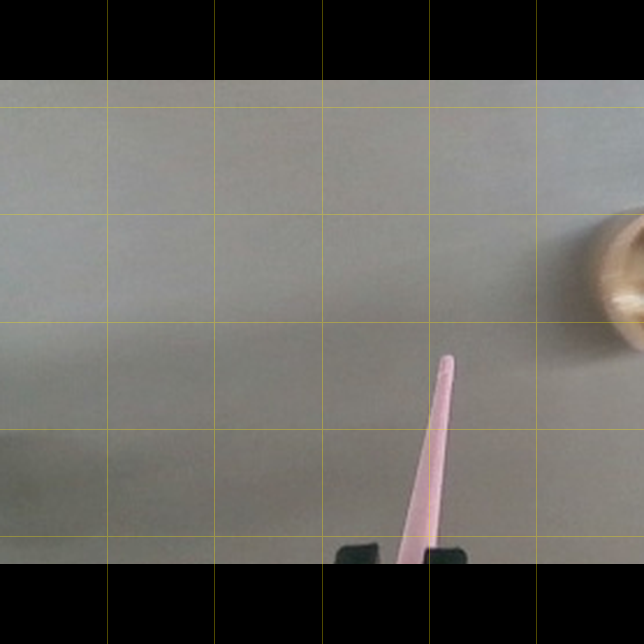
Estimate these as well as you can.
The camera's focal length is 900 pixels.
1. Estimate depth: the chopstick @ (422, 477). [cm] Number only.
20.9
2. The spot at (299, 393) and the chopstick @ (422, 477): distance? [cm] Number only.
39.4
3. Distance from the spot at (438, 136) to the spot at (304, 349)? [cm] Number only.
16.3
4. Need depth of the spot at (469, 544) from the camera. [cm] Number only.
59.0
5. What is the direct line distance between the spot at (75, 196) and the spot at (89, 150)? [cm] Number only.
3.2
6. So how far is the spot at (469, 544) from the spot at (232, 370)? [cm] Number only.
19.3
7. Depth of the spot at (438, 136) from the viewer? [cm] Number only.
55.7
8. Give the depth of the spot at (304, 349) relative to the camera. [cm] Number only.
59.6
